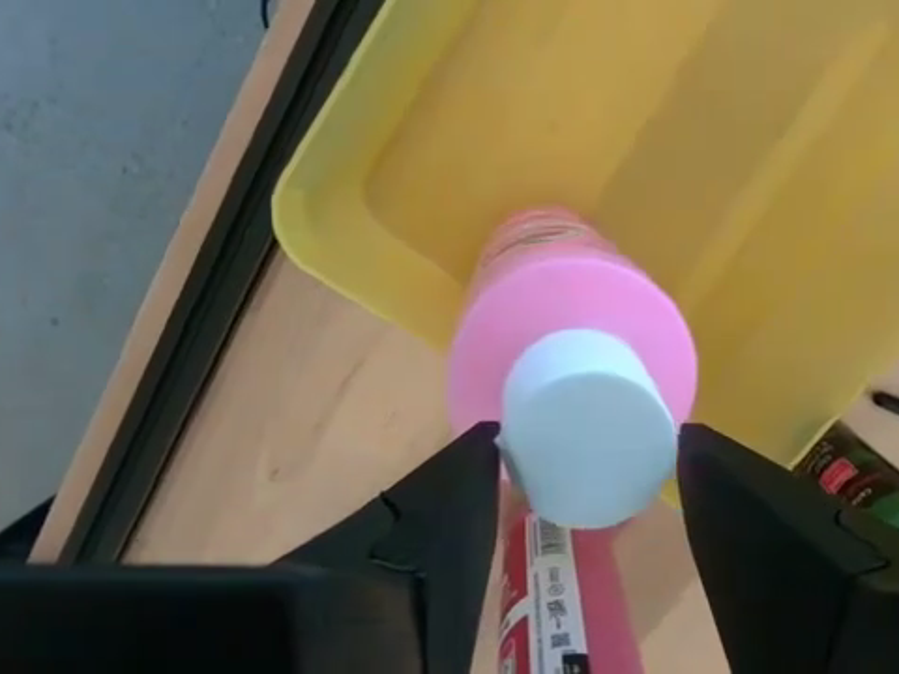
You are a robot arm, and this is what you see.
**Question:** Tell me how wide the white cap is. In centimetres, please.
**Answer:** 2.4

**Question:** What's the depth to the white cap? In centimetres, please.
**Answer:** 9.1

